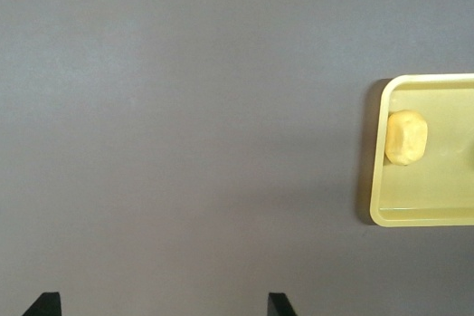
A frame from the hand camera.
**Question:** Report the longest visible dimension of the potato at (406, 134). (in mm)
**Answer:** My estimate is 92 mm.

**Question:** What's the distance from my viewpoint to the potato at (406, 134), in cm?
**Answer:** Approximately 58.3 cm.

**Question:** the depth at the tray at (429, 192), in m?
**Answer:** About 0.633 m.

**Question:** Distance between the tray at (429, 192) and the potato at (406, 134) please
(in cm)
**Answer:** It's about 13.3 cm.

